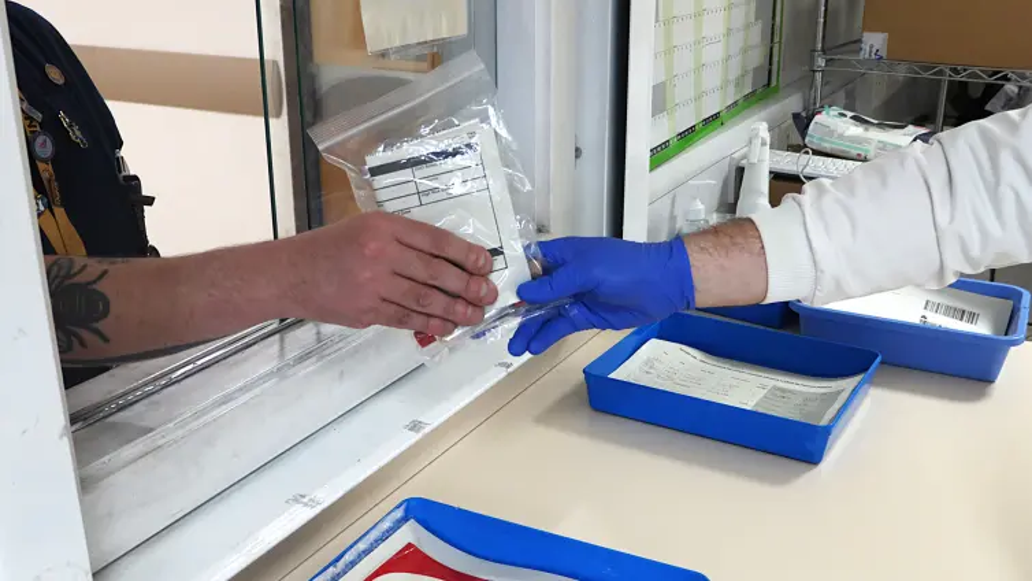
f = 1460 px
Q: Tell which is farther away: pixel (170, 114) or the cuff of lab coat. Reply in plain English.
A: I think pixel (170, 114).
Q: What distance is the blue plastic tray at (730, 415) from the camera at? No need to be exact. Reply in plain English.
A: 5 ft, roughly.
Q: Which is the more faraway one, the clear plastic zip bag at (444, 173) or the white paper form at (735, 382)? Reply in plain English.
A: That would be the white paper form.
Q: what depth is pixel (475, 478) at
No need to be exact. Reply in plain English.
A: Estimated at 4 ft.
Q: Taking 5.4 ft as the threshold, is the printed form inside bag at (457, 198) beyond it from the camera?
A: no
